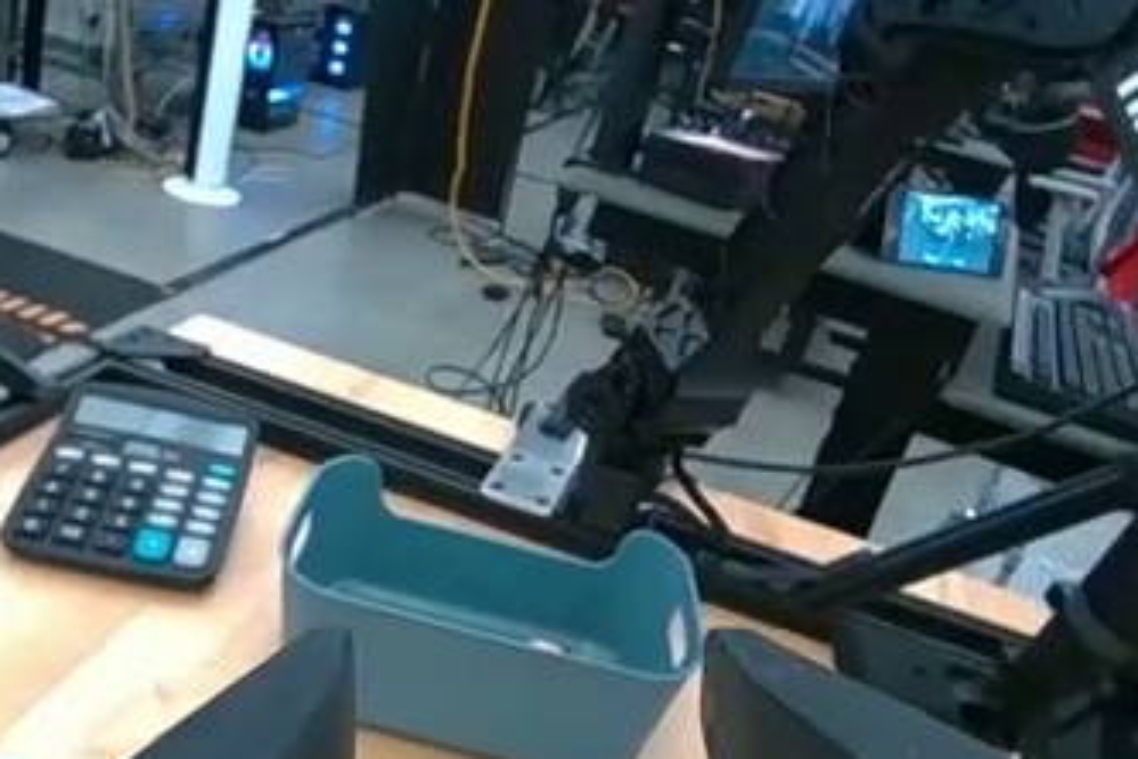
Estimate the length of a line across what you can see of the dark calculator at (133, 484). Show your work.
Real size: about 11.5 cm
Edge pixels: (39, 464), (236, 507)
Apparent size = sqrt((236 - 39)^2 + (507 - 464)^2) = 202 px
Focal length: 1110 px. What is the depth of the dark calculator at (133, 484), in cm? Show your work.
Depth = focal length * real size / apparent size = 1110 * 11.5 / 202 = 63.2 cm
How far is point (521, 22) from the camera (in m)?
4.08
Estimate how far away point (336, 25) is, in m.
5.44
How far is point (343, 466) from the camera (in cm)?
59.4
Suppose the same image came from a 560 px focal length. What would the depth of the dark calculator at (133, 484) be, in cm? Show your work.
Depth = focal length * real size / apparent size = 560 * 11.5 / 202 = 31.9 cm
